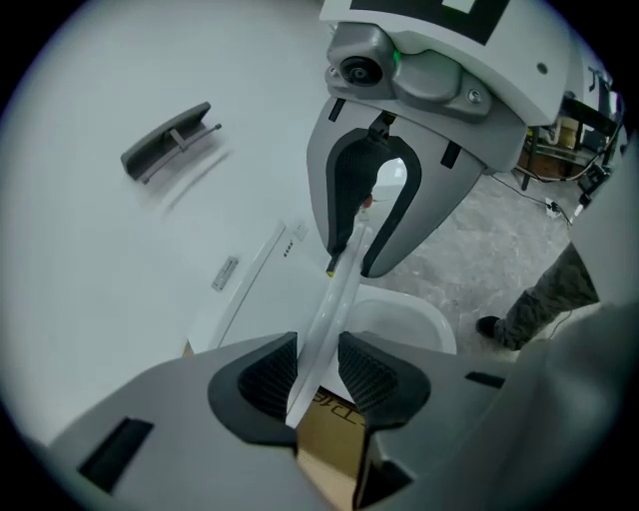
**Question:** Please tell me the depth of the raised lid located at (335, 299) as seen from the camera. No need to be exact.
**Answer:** 5 inches.

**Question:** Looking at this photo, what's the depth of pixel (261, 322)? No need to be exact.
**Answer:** 13 inches.

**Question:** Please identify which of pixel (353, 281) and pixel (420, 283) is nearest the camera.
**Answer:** Pixel (353, 281).

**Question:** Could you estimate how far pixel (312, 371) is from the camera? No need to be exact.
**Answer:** 4 inches.

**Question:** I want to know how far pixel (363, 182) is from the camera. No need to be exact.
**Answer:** 4 inches.

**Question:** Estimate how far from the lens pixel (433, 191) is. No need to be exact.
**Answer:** 2 inches.

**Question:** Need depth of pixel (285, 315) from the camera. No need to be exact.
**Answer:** 15 inches.

